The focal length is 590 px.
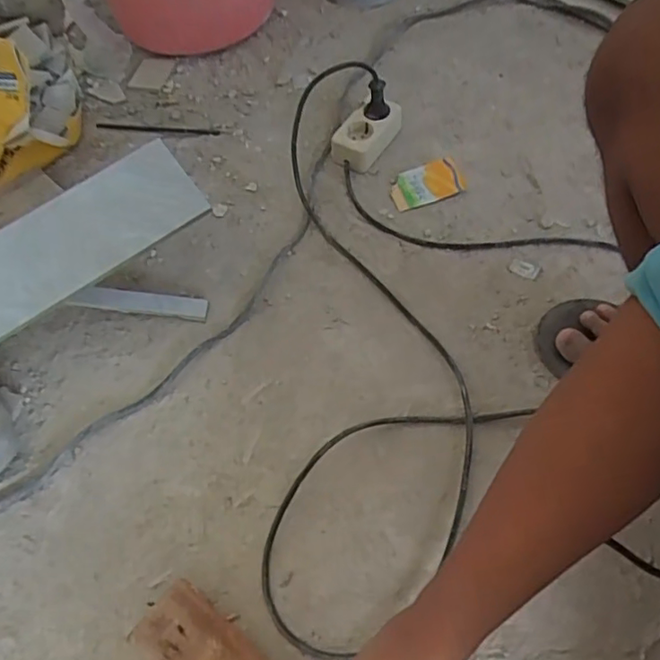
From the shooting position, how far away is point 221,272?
28.99 inches

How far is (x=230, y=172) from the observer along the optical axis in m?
0.825

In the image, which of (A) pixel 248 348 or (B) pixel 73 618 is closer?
(B) pixel 73 618

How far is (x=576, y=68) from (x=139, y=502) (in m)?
0.852

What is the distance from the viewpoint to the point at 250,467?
2.021 ft

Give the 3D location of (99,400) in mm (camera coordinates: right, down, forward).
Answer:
(-261, 80, 666)

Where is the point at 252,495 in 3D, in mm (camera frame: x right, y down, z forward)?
(-79, 169, 600)

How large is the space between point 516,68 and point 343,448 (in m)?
0.644

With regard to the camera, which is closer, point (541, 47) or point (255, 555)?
point (255, 555)

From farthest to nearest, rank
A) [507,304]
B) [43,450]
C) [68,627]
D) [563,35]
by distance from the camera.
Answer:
[563,35] → [507,304] → [43,450] → [68,627]

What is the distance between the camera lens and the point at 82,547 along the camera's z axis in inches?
22.98

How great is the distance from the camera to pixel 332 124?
873 millimetres

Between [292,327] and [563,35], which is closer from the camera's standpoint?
[292,327]

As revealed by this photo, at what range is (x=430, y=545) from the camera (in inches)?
22.23

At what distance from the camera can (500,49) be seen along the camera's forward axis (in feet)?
2.980

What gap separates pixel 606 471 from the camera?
314 mm

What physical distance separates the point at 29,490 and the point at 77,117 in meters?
0.575

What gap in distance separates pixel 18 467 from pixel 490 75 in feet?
2.662

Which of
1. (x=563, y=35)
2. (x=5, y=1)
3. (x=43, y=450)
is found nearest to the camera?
(x=43, y=450)

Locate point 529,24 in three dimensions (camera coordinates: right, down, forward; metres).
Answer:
(0.313, -0.479, 0.923)

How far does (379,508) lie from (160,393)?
0.273 m

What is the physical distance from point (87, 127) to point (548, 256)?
2.273ft

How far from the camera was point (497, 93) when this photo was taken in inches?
33.49
